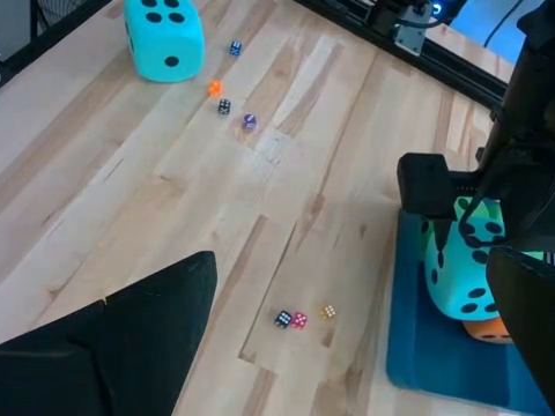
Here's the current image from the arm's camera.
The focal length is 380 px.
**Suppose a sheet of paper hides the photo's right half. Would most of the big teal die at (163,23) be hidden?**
no

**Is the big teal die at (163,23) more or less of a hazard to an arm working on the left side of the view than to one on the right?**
more

